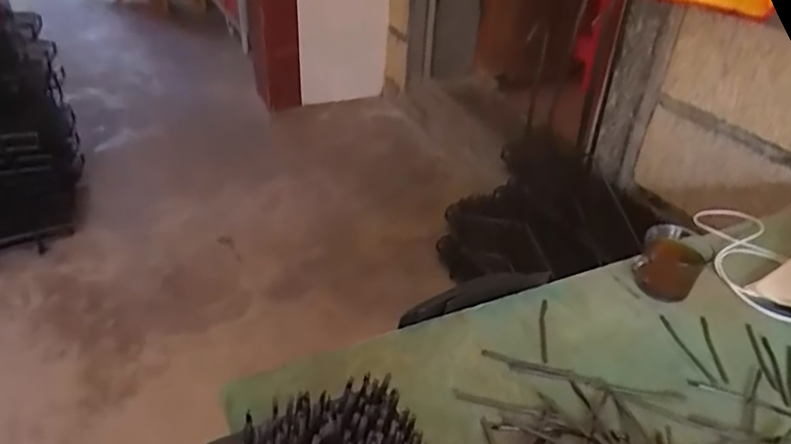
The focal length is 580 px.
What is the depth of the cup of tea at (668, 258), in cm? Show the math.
Opposite edges: (684, 227), (654, 298)
Physical span ≈ 9.2 cm
Apparent span = √((684 - 654)² + (298 - 227)²) = 77 px
Distance from the camera = focal length × physical span / apparent span = 580 × 9.2 / 77 = 69.3 cm
